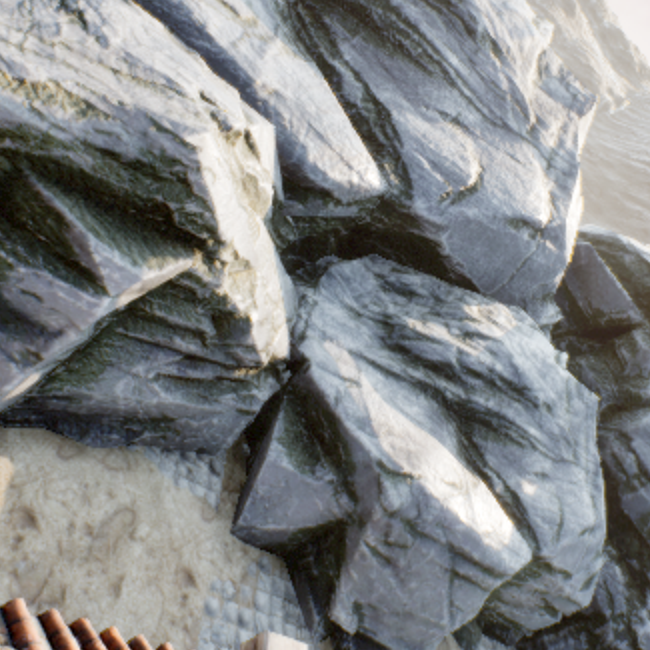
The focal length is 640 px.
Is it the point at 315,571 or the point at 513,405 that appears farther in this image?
the point at 513,405

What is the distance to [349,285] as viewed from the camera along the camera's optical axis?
1169 centimetres

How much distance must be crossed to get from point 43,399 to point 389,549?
4660 millimetres

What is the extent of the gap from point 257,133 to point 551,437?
7.51m

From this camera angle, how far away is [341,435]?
9.30 metres

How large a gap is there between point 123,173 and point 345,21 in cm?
869

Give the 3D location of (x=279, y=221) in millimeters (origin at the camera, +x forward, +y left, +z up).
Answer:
(10448, 693, 1720)

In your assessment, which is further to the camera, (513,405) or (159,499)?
(513,405)

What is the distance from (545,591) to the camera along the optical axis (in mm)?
10920

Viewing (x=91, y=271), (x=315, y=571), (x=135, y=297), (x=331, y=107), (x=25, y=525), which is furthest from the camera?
(x=331, y=107)

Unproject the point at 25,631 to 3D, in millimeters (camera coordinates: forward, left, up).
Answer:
(3689, 1399, -1431)

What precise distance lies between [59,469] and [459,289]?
7865 mm

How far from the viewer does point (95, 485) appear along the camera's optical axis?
825cm

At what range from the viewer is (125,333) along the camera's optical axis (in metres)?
7.80

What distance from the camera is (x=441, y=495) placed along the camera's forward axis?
9.32 meters

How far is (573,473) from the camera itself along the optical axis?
453 inches

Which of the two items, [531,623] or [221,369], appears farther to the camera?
[531,623]

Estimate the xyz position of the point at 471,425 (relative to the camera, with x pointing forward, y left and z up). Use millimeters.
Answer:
(11071, -2543, -1658)

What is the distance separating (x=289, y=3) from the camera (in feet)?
41.0

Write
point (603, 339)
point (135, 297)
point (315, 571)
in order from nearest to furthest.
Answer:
point (135, 297) < point (315, 571) < point (603, 339)

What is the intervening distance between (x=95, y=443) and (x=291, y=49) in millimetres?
7418

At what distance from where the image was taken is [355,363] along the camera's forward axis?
10386mm

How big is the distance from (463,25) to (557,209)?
5.06 meters
